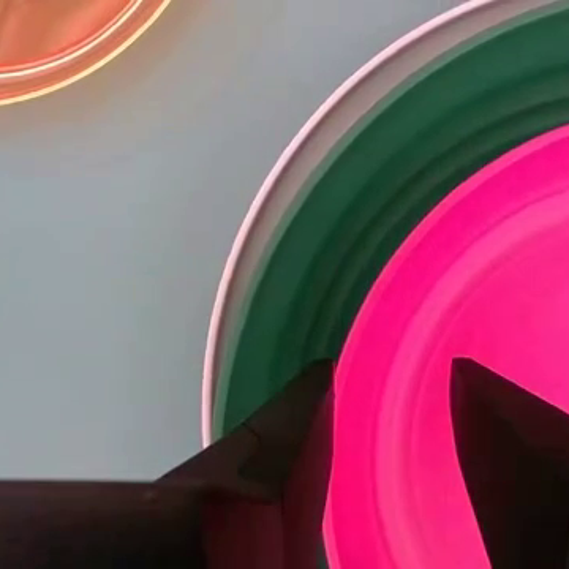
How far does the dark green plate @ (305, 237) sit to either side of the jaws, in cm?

2.0 cm to the left.

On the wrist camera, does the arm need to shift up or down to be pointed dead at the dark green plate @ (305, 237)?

Up.

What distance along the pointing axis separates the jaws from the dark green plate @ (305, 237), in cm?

Roughly 3.5 cm.

